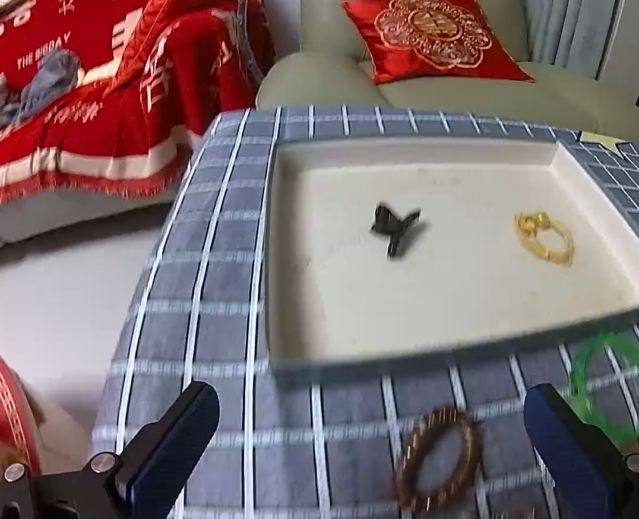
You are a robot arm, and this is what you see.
point column 553, row 187 depth:
30.4 cm
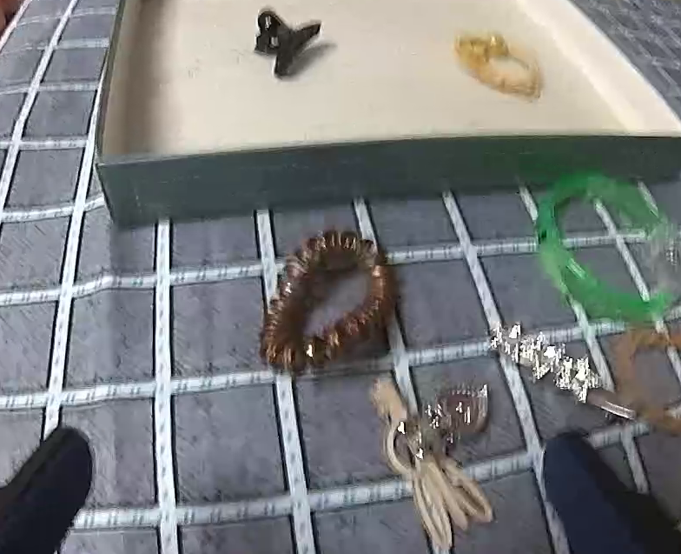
point column 119, row 270 depth:
18.6 cm
